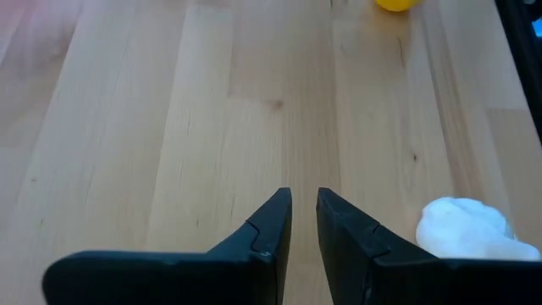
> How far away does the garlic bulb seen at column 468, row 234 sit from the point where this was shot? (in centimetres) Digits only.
17.0
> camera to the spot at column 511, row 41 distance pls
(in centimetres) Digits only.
28.7
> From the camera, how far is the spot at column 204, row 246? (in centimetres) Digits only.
18.8
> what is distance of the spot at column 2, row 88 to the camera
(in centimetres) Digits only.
21.4
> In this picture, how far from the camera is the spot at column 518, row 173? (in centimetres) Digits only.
23.2
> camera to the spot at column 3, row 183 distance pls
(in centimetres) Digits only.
19.0
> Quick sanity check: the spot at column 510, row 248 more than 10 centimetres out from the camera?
yes
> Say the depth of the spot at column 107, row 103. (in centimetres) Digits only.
21.8
